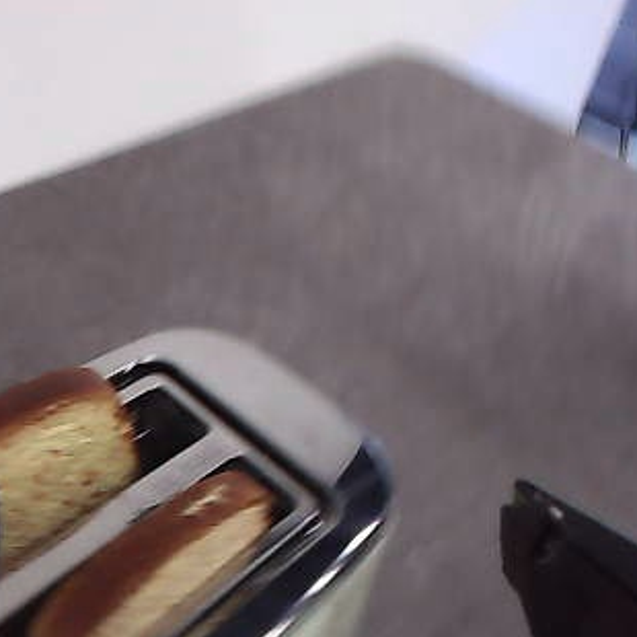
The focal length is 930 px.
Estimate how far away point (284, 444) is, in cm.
40.9
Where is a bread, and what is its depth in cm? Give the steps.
Position in the image: (136, 588)
Opposite edges: (108, 544), (172, 622)
Size in the image = √((172 - 108)² + (622 - 544)²) = 101 px
Real size ≈ 3.7 cm
Depth = focal length × real size / size in the image = 930 × 3.7 / 101 = 34.1 cm
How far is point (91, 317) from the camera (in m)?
0.722
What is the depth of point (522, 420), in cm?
69.3
